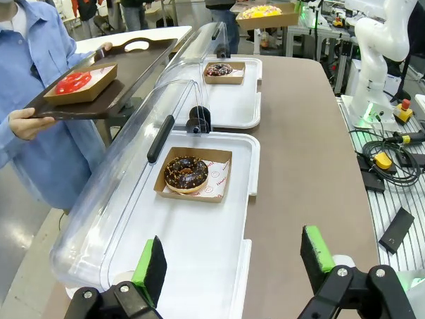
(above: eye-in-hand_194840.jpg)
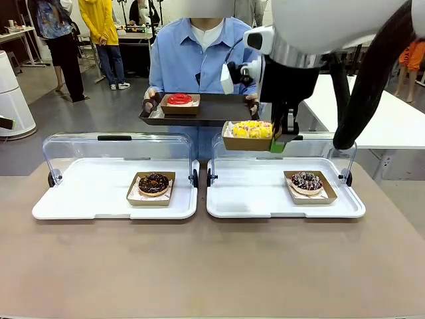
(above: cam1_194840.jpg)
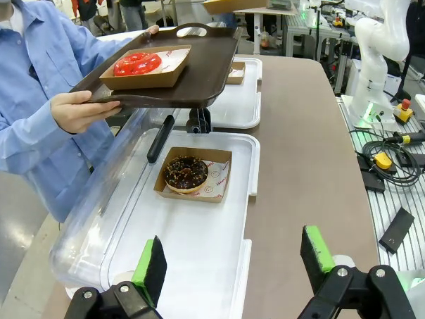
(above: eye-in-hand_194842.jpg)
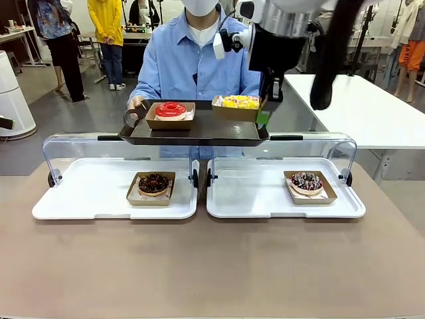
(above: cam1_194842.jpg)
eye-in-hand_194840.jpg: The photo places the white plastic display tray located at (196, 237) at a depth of 44 centimeters.
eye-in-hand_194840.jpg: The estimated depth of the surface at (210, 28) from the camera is 75 centimeters.
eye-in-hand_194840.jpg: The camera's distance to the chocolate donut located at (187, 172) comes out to 54 centimeters.
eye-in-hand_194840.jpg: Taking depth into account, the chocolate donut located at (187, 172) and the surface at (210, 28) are 50 centimeters apart.
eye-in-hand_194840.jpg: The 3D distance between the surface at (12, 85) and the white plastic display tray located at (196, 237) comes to 52 centimeters.
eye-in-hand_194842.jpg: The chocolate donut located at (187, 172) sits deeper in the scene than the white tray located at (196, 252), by 12 centimeters.
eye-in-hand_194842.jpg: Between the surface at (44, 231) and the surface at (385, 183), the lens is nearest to the surface at (385, 183).
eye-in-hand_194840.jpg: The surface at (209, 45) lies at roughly 65 centimeters from the camera.
